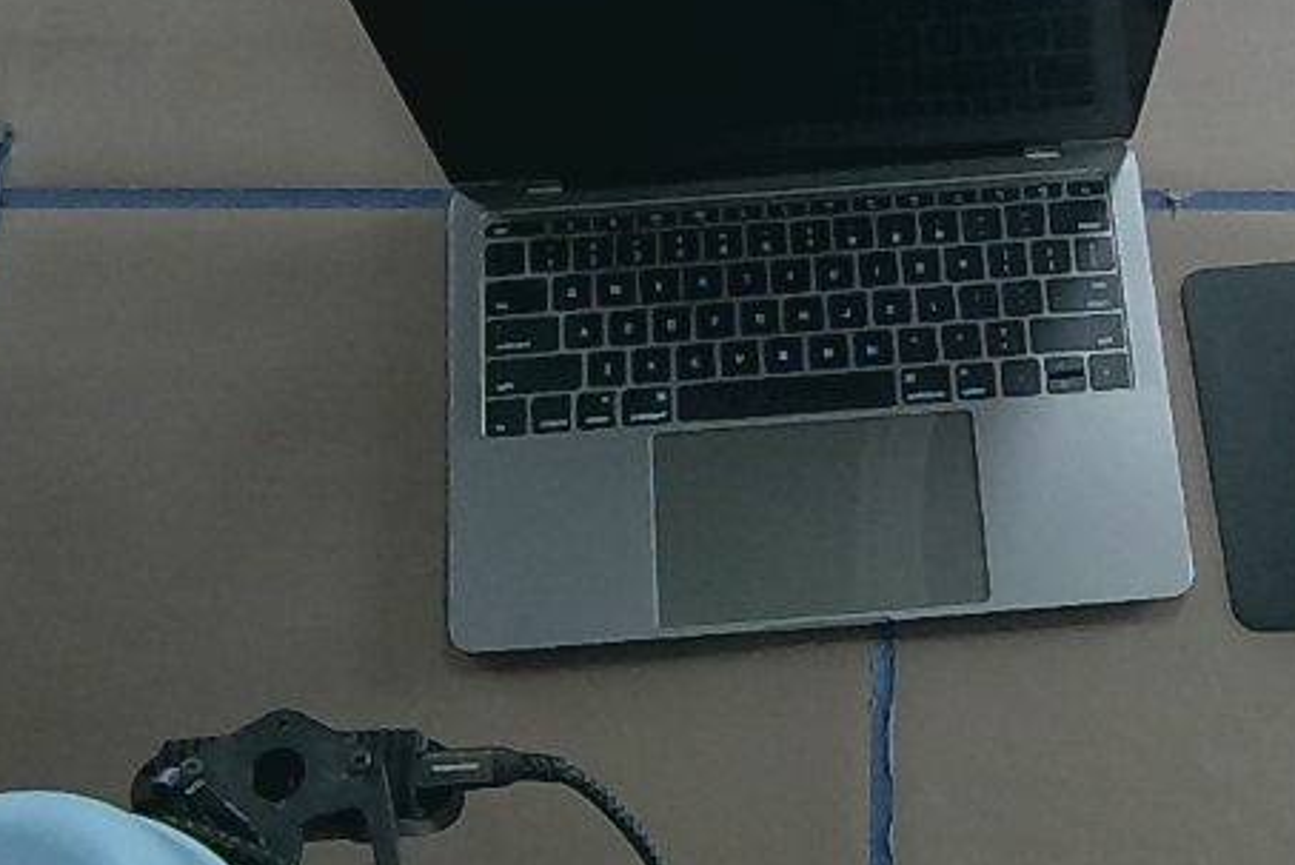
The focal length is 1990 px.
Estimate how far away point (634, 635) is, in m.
0.822
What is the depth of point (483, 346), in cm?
86.1
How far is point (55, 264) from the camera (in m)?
0.884
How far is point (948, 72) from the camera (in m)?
0.900
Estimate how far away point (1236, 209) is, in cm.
89.6
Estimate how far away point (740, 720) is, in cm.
81.6
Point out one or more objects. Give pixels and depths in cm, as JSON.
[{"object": "grey laptop", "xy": [874, 206], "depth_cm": 88.9}]
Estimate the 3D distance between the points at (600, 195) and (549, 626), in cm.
19.9
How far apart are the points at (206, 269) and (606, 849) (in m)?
0.322
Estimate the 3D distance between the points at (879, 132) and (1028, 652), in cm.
24.4
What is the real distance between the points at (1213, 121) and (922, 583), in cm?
25.9
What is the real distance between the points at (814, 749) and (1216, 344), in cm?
24.8
